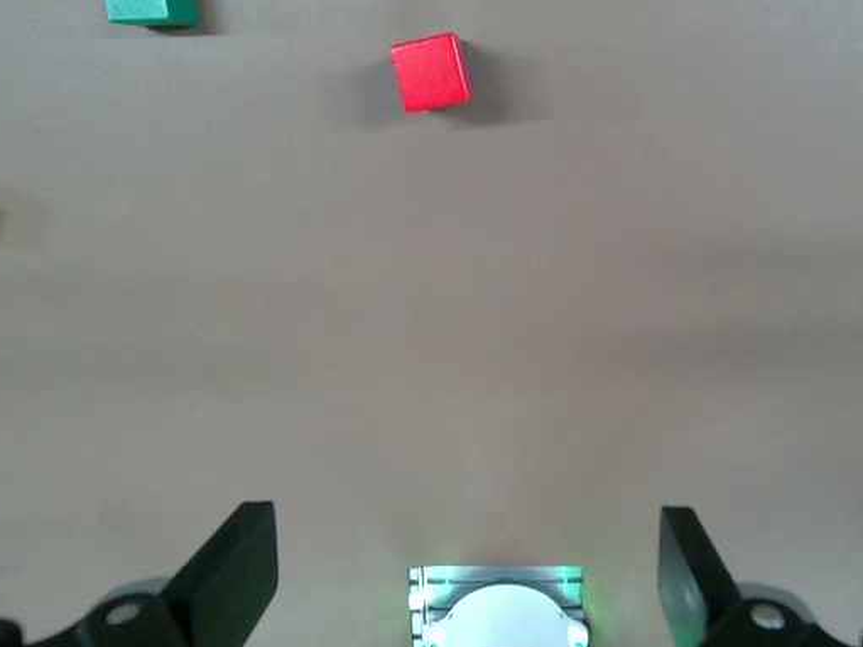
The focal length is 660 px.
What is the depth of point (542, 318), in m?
0.638
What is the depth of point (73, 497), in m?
0.688
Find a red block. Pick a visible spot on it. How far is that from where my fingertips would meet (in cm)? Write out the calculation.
Where the fingertips would meet: pixel (474, 522), depth ≈ 16.4 cm
Red block: pixel (431, 75), depth ≈ 52.0 cm
Forward = object depth - fingertip depth = 52.0 - 16.4 = 35.6 cm
Right of the fingertips ≈ -5.8 cm
Down from the fingertips ≈ -22.7 cm
Total distance = √(forward² + right² + down²) = √(35.6² + (-5.8)² + (-22.7)²) = 42.6 cm
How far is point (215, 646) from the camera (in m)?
0.120
